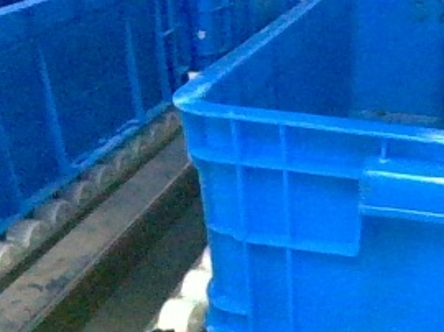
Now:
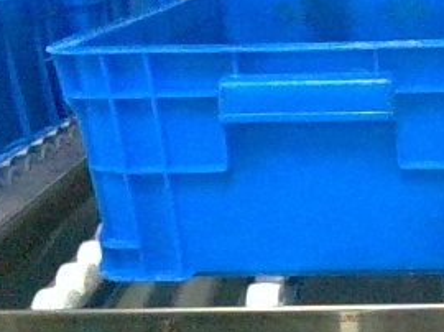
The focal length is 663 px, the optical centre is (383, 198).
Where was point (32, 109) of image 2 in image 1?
[145, 85]
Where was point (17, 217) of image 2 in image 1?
[124, 234]
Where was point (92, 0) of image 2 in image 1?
out of view
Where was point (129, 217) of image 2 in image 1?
[242, 281]
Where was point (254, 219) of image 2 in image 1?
[378, 305]
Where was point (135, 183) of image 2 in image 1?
[254, 251]
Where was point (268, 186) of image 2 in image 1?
[401, 276]
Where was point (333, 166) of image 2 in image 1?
out of view
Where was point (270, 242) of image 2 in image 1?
[392, 329]
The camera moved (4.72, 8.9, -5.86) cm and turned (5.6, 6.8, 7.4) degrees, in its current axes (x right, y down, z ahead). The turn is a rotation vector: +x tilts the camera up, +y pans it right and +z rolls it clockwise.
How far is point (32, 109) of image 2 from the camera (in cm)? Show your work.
Match in image 1: (145, 85)
Lens distortion: small
Corrected for the turn = (145, 85) rotated by (-5.6, -6.8, -7.4) degrees = (46, 185)
Shift in y = 185 - 109 = 76 px
Pixels from centre = 185 - 198 = -13 px
Depth = (focal length * move down - pixels from centre * move ahead) / shift = (663 * 8.9 - (-13) * (-5.86)) / 76 = (5900.7 - 76.18) / 76 = 5824.52 / 76 = 76.6 cm
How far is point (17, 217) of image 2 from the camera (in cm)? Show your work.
Match in image 1: (124, 234)
Lens distortion: small
Corrected for the turn = (124, 234) rotated by (-5.6, -6.8, -7.4) degrees = (36, 344)
Shift in y = 344 - 217 = 127 px
Pixels from centre = 344 - 198 = 146 px
Depth = (focal length * move down - pixels from centre * move ahead) / shift = (663 * 8.9 - 146 * (-5.86)) / 127 = (5900.7 - (-855.56)) / 127 = 6756.26 / 127 = 53.2 cm
